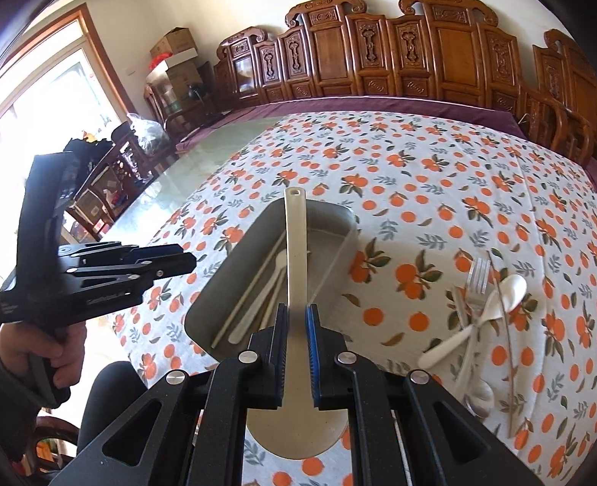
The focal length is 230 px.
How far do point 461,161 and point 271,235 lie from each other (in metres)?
0.375

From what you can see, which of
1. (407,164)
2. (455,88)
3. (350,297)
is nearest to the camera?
(350,297)

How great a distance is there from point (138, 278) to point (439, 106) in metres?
1.183

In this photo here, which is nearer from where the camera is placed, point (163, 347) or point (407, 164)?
point (163, 347)

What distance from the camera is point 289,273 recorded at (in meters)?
0.124

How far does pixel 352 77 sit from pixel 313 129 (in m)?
0.817

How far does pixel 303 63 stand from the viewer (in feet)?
3.742

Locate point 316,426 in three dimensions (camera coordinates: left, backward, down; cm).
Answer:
(-0.9, -9.2, 9.2)

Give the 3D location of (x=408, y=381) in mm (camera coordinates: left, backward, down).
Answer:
(-36, -61, 45)

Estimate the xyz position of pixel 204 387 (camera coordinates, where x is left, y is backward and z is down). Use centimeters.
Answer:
(3.3, -6.5, 4.9)

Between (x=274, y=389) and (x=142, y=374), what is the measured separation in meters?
0.312

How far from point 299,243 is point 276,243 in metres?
0.199

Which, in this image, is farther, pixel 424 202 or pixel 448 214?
pixel 424 202

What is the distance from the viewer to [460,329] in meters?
0.183

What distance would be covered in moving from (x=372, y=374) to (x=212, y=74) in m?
2.218

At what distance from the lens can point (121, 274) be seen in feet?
0.403

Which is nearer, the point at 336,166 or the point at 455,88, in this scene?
the point at 336,166

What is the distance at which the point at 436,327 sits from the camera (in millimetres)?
194

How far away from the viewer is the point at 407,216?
29.8 cm

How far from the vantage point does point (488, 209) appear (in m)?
0.261

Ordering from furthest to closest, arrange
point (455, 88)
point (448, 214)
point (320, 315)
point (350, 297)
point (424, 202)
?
1. point (455, 88)
2. point (424, 202)
3. point (448, 214)
4. point (350, 297)
5. point (320, 315)

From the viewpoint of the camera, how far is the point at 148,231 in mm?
493

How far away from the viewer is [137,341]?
0.926ft
